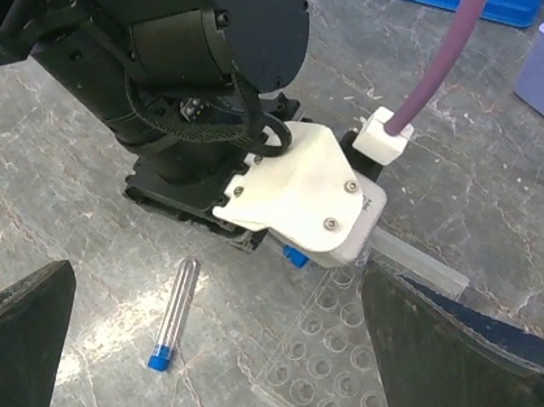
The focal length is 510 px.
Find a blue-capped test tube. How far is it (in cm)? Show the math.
Pixel: (189, 268)
Opposite edges: (157, 369), (193, 259)
Apparent size = √((193 - 157)² + (369 - 259)²) = 116 px
Physical size ≈ 8.4 cm
Depth = focal length × physical size / apparent size = 510 × 8.4 / 116 = 36.9 cm
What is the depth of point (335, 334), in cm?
32.5
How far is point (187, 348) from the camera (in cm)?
36.9
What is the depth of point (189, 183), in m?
0.276
